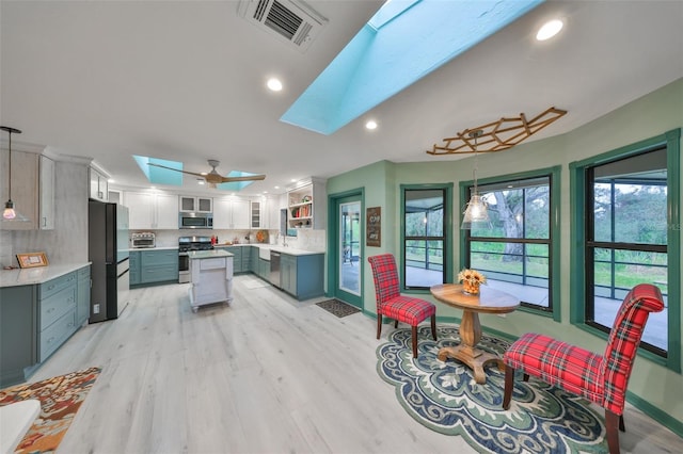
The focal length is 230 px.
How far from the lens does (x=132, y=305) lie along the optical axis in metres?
4.11

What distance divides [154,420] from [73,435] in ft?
1.55

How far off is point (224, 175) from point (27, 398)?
3.67 m

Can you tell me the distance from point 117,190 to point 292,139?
5347 mm

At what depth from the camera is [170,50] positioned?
1.38 metres

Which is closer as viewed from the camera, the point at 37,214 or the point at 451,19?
the point at 451,19

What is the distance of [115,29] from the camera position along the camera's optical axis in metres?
1.24

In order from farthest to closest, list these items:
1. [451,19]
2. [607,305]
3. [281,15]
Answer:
1. [607,305]
2. [451,19]
3. [281,15]

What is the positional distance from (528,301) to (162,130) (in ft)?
16.9

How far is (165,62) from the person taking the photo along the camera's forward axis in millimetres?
1479

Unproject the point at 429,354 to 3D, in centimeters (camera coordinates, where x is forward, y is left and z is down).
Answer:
(258, -100, 145)

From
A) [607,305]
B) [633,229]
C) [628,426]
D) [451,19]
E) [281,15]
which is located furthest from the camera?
[607,305]

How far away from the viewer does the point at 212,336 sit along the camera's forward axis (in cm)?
301

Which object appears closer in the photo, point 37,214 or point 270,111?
point 270,111

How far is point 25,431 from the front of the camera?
29.9 inches

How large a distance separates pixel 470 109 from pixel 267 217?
6.25 metres

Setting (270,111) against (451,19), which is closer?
(451,19)

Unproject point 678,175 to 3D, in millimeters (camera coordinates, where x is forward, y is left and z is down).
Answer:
(1637, -2429, -373)

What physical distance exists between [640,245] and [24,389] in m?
5.57

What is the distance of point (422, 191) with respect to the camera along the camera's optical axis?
3695 millimetres

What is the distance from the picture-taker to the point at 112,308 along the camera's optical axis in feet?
11.5

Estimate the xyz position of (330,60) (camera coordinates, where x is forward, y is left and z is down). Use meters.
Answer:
(1.46, 0.07, -1.08)

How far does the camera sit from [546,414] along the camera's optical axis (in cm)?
177
